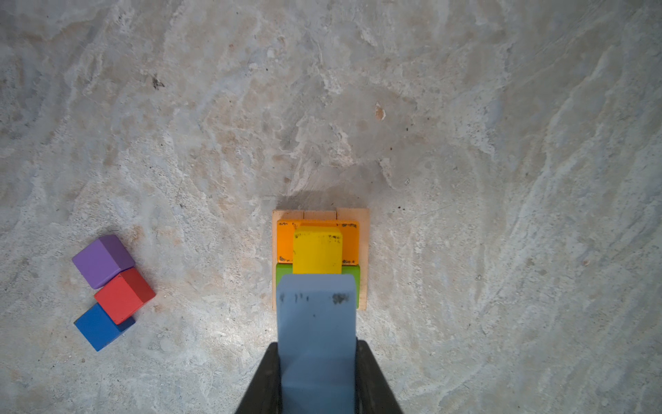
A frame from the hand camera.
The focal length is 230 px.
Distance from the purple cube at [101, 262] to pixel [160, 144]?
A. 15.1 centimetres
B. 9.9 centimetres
B.
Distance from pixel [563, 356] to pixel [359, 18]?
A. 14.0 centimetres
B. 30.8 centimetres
B.
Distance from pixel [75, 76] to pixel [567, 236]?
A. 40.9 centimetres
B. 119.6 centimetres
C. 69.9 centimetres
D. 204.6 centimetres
A.
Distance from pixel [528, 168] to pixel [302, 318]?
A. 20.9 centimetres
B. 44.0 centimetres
A.
